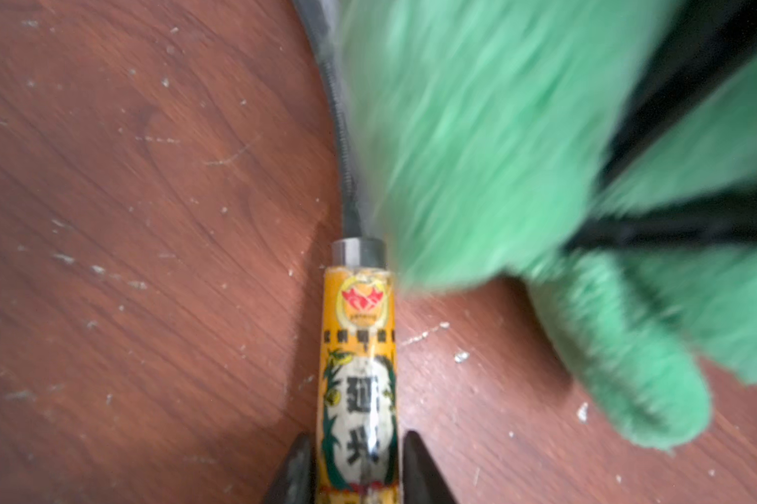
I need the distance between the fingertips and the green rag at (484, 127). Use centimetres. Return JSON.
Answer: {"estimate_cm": 8.3}
